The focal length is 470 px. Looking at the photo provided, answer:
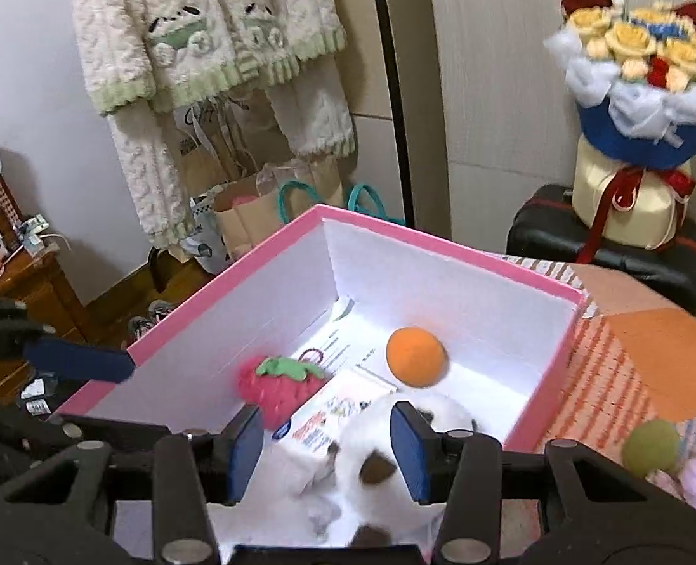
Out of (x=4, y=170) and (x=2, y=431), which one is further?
(x=4, y=170)

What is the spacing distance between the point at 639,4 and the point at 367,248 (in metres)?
0.667

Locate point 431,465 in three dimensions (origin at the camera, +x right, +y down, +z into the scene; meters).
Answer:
(0.019, 0.040, 0.097)

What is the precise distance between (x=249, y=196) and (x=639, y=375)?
40.54 inches

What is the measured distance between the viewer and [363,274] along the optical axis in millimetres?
365

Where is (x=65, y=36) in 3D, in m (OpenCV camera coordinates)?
(-0.831, -0.757, 1.092)

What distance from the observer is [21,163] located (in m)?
1.134

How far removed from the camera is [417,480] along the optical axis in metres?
0.101

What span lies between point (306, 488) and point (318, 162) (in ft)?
3.323

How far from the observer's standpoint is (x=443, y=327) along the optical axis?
1.102 ft

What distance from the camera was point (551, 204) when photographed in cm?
76.3

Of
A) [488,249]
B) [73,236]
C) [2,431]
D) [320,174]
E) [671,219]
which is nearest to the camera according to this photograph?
[2,431]

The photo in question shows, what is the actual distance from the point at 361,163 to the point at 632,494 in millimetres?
1271

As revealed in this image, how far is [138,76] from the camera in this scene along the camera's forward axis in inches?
28.71

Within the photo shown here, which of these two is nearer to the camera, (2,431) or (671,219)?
(2,431)

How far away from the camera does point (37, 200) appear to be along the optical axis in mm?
1216

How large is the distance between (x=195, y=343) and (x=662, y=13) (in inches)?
26.34

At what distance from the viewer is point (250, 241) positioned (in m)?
1.103

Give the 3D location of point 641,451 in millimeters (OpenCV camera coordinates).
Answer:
(187, 103, 243)

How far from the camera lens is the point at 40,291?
0.979m

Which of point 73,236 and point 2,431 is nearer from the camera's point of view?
point 2,431

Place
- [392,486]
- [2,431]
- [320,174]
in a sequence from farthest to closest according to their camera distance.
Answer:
[320,174]
[392,486]
[2,431]

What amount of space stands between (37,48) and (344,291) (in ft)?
4.297
